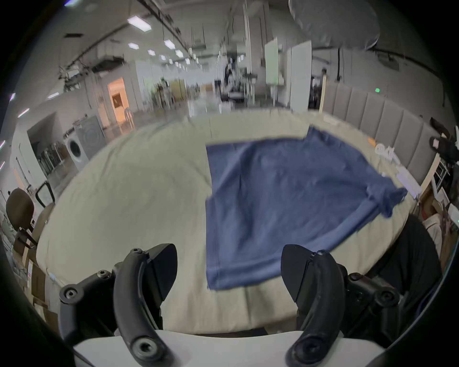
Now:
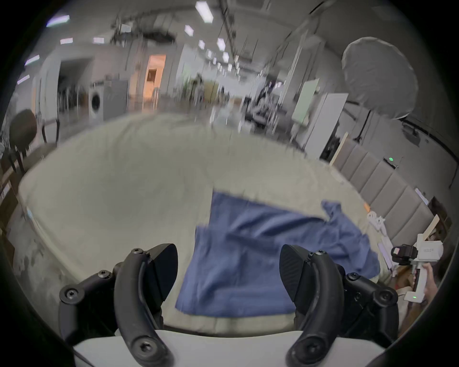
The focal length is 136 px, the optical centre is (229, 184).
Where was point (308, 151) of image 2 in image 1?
[294, 107]
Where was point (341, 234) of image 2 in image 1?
[356, 175]
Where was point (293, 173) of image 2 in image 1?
[286, 132]
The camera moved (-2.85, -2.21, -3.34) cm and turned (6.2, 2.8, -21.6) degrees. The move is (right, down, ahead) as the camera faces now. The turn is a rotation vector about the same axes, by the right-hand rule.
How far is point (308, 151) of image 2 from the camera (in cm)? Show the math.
Match in image 1: (294, 107)
Lens distortion: too large to triangulate
Depth ≈ 295.1 cm
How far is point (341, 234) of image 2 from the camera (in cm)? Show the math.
Match in image 1: (356, 175)
Lens distortion: too large to triangulate
Depth ≈ 37.8 cm
